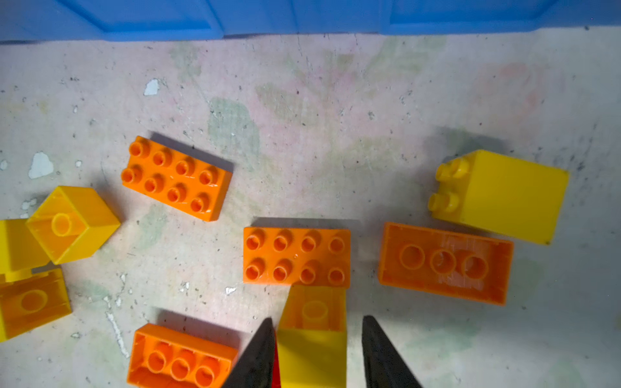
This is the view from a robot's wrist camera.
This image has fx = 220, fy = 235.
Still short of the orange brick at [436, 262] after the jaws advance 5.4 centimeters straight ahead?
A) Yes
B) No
B
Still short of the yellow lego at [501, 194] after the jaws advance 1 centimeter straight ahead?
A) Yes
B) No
A
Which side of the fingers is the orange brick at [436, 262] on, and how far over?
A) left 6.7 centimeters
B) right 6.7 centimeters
B
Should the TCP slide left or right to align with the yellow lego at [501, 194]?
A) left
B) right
B
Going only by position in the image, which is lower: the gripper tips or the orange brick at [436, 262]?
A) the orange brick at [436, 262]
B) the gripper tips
B
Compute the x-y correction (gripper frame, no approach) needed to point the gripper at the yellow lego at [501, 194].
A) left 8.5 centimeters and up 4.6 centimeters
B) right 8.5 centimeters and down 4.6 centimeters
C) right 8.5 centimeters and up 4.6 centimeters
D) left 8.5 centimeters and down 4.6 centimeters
C
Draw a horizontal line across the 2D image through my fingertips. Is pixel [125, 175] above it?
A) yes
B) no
A
